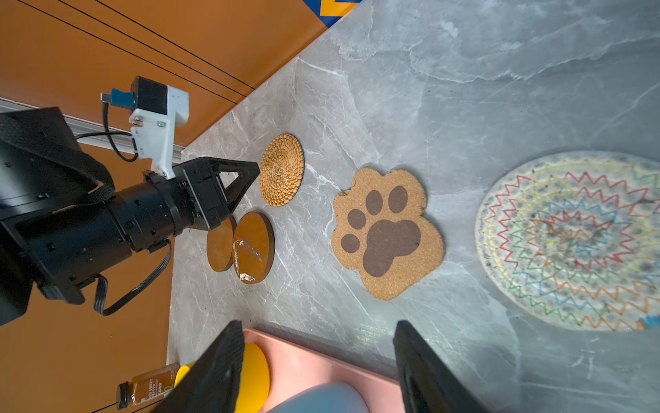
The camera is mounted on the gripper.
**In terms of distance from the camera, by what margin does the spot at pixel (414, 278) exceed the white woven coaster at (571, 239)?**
2.4 inches

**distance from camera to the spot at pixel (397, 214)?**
8.8 inches

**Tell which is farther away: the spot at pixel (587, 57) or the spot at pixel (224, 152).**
the spot at pixel (224, 152)

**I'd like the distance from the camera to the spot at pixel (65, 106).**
20.3 inches

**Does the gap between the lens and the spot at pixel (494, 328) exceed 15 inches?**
no

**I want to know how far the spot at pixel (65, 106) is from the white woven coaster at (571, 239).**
33.4 inches

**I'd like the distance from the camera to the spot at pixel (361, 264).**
9.6 inches

